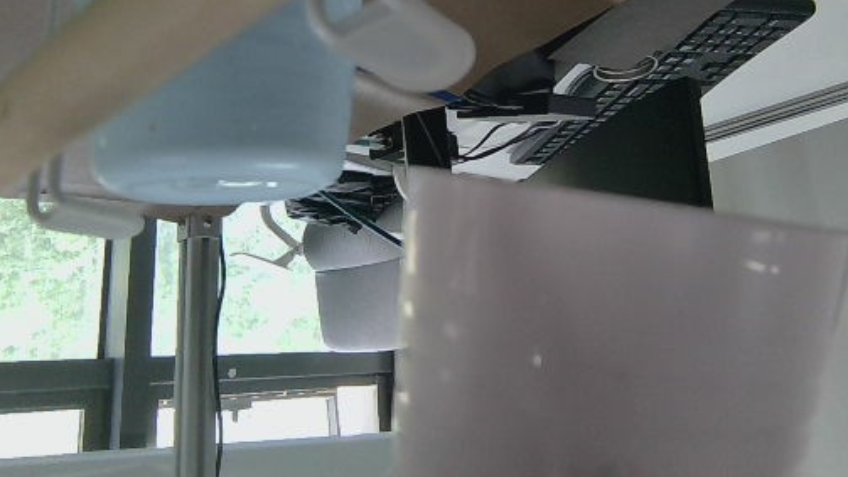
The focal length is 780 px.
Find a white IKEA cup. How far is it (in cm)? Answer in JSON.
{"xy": [612, 356], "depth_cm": 9.2}
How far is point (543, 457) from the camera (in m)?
0.094
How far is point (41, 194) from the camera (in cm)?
23.1
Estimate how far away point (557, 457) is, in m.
0.094
